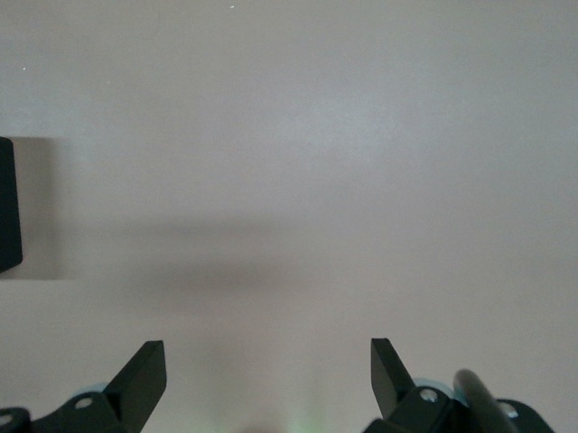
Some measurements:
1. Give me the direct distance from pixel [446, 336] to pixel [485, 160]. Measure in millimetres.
336 millimetres
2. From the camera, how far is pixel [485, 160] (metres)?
0.617 metres
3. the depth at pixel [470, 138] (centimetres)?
61.1 centimetres
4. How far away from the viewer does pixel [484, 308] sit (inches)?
25.8 inches
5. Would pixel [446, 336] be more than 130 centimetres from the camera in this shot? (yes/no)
No
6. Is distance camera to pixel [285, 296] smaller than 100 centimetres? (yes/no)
Yes
